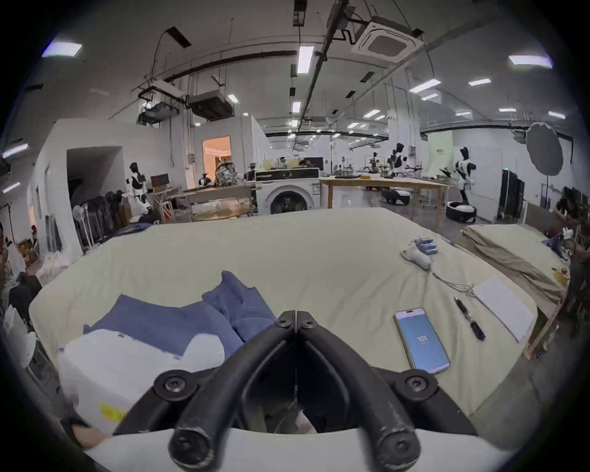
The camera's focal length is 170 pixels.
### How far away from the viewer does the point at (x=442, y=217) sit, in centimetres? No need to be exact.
about 291 cm

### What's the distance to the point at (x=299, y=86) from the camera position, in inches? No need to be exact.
about 244 in

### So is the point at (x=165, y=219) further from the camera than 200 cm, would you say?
yes

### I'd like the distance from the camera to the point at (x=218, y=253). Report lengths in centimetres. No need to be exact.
about 62 cm

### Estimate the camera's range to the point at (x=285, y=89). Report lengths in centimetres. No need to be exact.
about 629 cm

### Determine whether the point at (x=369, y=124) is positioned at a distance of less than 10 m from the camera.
yes

